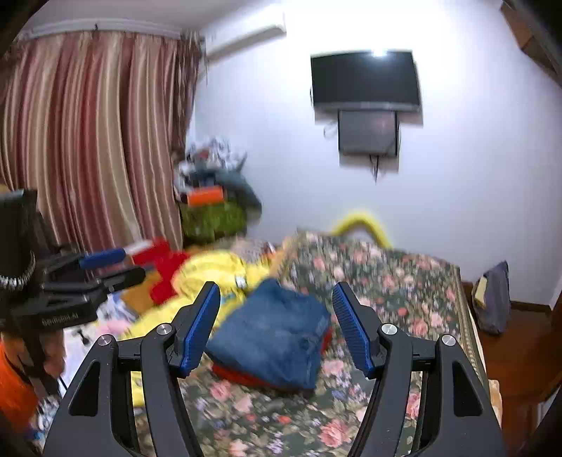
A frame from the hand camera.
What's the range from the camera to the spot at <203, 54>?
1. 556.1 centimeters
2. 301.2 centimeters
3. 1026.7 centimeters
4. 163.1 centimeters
4
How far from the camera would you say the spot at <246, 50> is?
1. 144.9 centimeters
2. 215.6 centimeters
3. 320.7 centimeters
1
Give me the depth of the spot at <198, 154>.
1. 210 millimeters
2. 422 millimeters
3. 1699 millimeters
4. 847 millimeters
3
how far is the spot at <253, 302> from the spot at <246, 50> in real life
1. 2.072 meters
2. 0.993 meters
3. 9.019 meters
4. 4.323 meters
1
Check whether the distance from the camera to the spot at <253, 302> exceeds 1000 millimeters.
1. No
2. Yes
1
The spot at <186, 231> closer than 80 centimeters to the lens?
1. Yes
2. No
2
